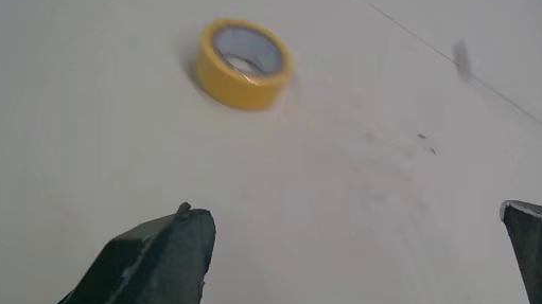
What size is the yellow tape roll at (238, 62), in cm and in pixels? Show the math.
Actual span ~ 4.3 cm
Edges: (200, 44), (283, 85)
Span in the image = sqrt((283 - 200)**2 + (85 - 44)**2) = 93 px
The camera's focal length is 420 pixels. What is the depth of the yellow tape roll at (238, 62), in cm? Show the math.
Distance = focal length * actual span / span in the image = 420 * 4.3 / 93 = 19.4 cm
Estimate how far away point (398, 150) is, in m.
0.24
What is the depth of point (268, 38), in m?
0.22
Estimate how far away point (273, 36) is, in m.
0.22
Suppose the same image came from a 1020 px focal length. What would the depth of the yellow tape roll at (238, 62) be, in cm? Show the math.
Distance = focal length * actual span / span in the image = 1020 * 4.3 / 93 = 47.2 cm
